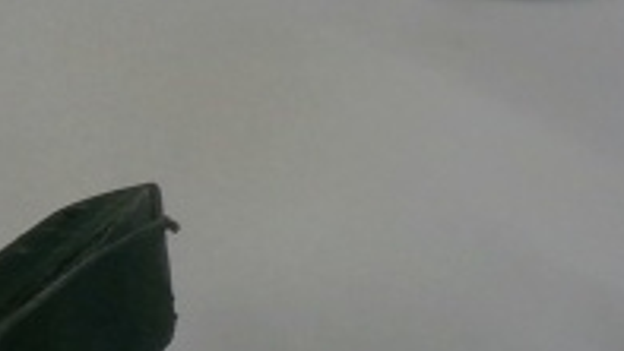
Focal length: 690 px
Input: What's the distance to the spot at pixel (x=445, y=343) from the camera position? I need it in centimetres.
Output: 16.1
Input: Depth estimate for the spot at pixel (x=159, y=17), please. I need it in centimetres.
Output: 27.8
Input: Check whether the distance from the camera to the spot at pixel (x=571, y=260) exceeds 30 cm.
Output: no
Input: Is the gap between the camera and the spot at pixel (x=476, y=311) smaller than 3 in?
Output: no
